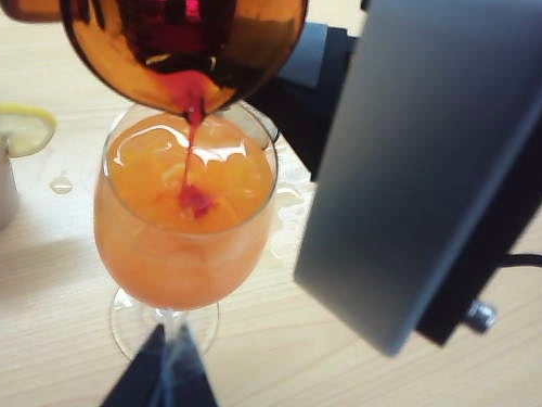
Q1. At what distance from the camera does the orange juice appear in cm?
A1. Around 18.1 centimeters.

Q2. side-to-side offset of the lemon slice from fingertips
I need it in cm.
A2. Left: 11.5 centimeters.

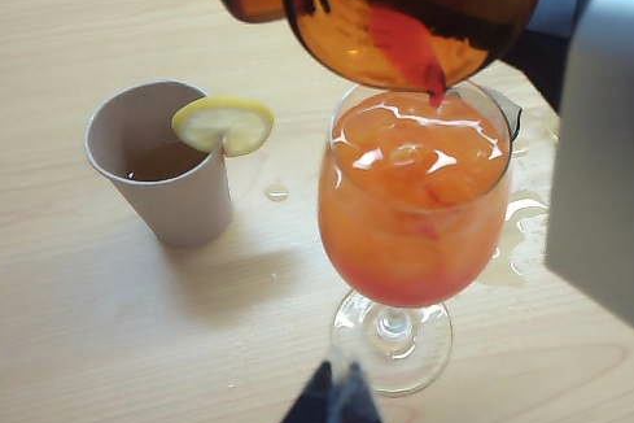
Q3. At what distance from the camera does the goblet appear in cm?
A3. Around 20.1 centimeters.

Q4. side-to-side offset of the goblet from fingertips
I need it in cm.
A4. Right: 1.4 centimeters.

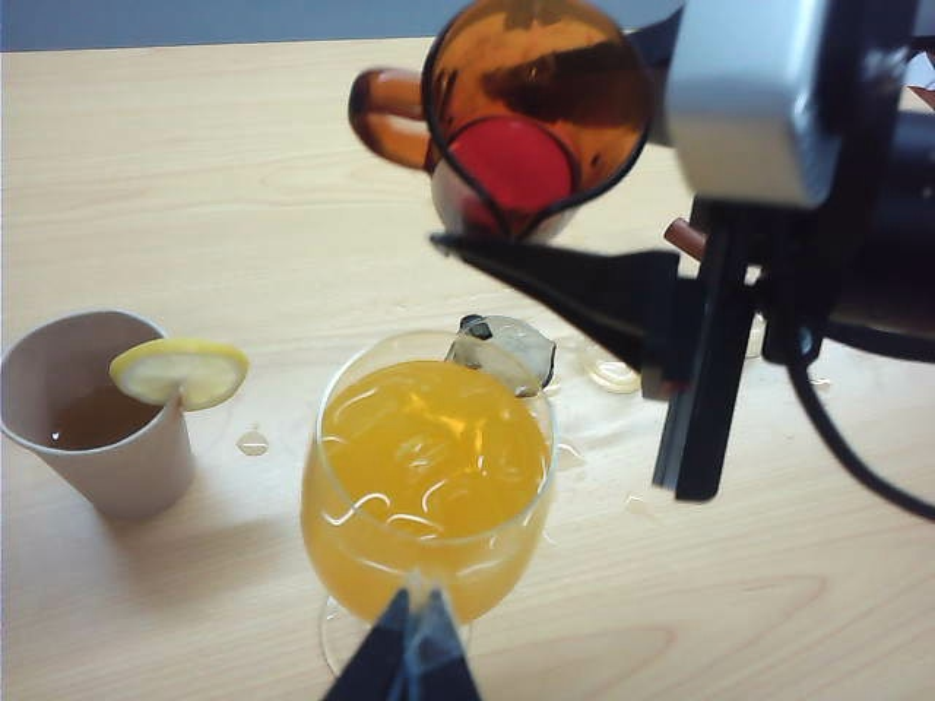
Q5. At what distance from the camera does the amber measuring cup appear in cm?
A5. Around 19.7 centimeters.

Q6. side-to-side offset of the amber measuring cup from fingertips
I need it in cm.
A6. Right: 2.4 centimeters.

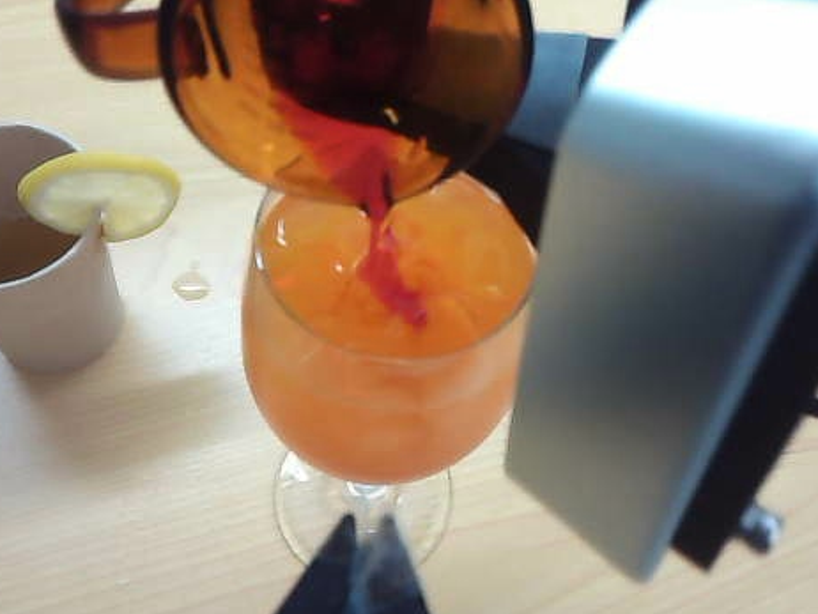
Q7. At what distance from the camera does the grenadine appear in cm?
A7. Around 18.6 centimeters.

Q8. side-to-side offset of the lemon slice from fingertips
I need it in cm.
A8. Left: 11.5 centimeters.

